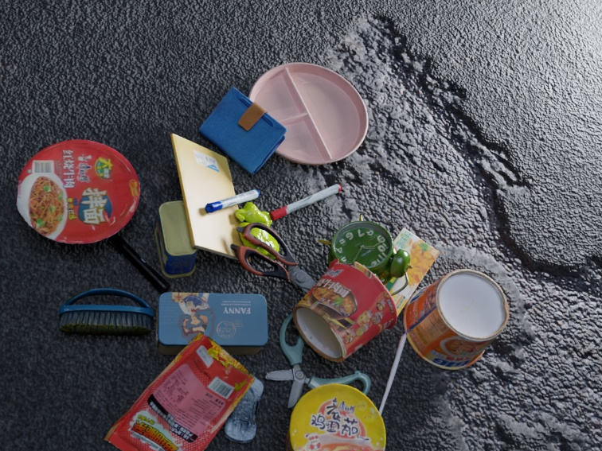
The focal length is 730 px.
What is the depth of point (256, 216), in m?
1.214
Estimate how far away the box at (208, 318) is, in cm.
113.3
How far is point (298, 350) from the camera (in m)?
1.151
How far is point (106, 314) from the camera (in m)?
1.089
